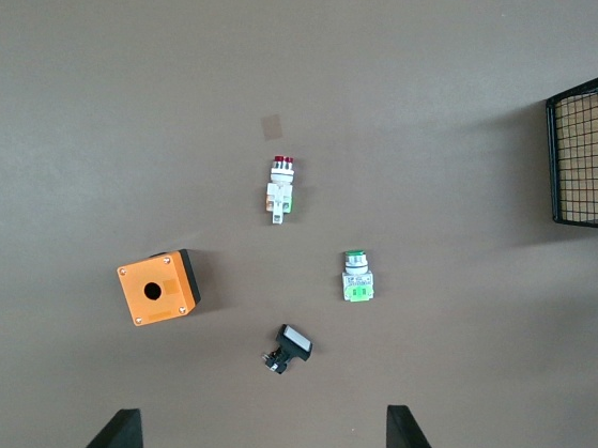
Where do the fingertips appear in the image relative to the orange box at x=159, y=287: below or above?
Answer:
Below.
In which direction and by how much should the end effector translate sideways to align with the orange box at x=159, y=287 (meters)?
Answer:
0.155 meters to the left.
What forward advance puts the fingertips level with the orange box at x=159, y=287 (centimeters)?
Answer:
34.8 centimeters.
